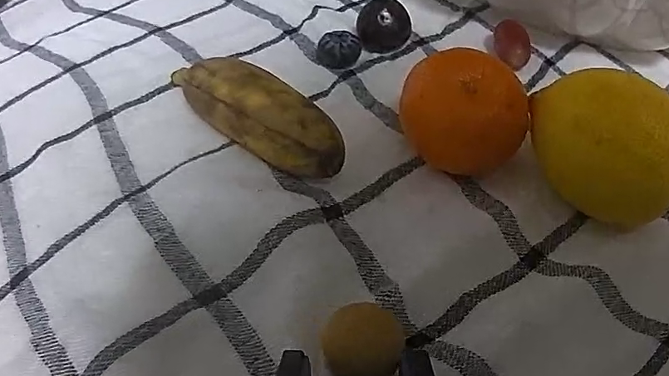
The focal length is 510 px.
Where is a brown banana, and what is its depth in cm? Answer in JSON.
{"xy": [263, 114], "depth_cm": 17.6}
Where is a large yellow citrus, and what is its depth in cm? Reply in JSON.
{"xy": [612, 146], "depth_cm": 15.0}
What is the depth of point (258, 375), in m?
0.138
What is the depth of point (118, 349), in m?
0.140
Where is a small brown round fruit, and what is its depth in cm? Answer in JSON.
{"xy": [362, 343], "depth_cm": 13.0}
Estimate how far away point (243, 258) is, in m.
0.164
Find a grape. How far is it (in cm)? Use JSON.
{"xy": [510, 40], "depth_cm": 23.8}
